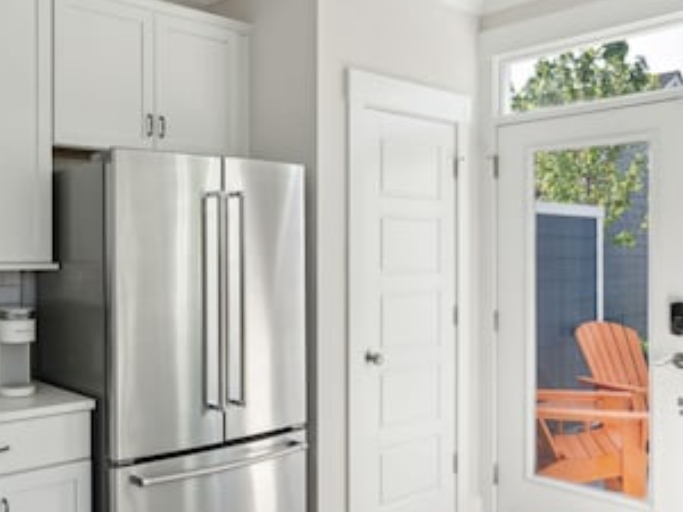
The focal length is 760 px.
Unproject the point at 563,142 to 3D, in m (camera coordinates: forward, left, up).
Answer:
(3.72, -1.01, 0.53)

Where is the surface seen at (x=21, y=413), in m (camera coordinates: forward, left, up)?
(2.34, 1.05, -0.52)

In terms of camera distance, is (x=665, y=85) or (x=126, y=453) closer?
(x=126, y=453)

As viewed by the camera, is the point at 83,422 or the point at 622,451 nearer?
the point at 83,422

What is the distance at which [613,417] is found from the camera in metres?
3.62

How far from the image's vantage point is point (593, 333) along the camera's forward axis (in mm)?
3653

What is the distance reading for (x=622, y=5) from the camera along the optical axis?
3547 mm

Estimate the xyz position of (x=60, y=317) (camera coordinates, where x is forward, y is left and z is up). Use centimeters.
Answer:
(276, 107, -23)

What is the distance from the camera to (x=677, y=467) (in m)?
3.44

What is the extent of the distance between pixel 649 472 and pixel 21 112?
3.02m

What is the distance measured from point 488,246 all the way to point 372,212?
0.82m

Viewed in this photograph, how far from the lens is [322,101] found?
3174 millimetres

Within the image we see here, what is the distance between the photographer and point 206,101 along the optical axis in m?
3.29

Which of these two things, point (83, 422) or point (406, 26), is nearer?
point (83, 422)

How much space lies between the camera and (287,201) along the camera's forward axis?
3015 millimetres

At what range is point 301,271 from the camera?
3074 millimetres

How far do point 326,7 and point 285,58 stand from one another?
27cm

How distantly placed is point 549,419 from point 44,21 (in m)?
2.89

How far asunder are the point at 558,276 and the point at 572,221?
26 cm

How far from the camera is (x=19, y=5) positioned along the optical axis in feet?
8.65

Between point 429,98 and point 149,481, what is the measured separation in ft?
7.14
